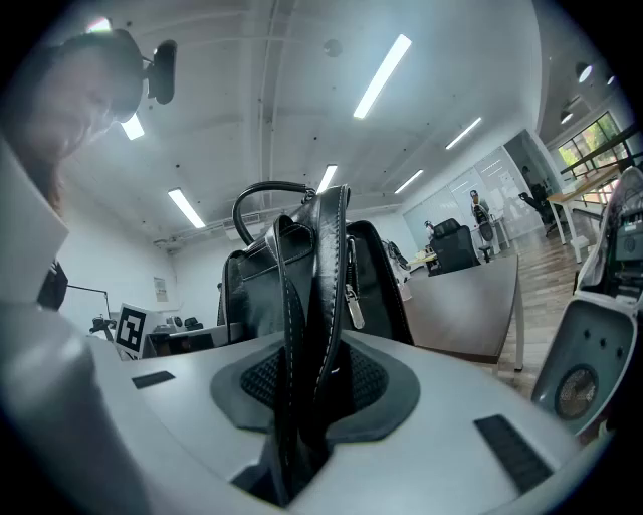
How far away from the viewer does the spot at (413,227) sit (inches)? 220.4
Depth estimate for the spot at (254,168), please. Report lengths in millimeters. 2663
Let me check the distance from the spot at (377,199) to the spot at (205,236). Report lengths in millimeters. 5917
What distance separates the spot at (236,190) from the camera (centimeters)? 308.3
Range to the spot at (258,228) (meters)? 3.931
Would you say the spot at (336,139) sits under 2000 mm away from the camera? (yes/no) no
